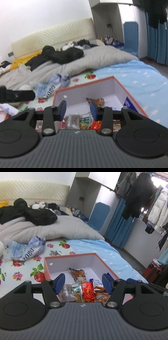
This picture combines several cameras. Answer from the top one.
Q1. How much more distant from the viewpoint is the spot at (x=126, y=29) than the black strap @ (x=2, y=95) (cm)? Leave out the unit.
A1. 136

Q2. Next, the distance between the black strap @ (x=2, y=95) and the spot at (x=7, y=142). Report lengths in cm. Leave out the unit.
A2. 9

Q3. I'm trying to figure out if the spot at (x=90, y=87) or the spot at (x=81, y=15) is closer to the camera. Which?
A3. spot at (x=90, y=87)

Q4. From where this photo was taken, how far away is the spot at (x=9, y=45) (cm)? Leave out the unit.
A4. 164

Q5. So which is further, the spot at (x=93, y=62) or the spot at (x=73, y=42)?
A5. spot at (x=73, y=42)

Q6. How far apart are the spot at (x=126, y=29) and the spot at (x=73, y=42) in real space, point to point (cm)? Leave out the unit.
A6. 99

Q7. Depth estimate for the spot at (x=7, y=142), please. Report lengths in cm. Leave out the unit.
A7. 4

